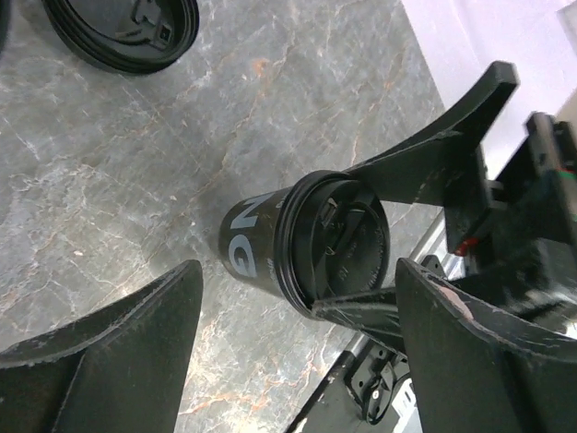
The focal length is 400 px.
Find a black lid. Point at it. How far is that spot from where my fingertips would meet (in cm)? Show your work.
Where the fingertips would meet: pixel (296, 269), depth ≈ 14.9 cm
Black lid: pixel (128, 33), depth ≈ 25.1 cm
Forward = object depth - fingertip depth = 25.1 - 14.9 = 10.2 cm
Right of the fingertips ≈ -10.8 cm
Down from the fingertips ≈ -13.6 cm
Distance = √(forward² + right² + down²) = √(10.2² + (-10.8)² + (-13.6)²) = 20.1 cm
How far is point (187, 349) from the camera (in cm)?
13.0
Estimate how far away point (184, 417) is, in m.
0.288
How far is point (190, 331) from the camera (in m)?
0.133
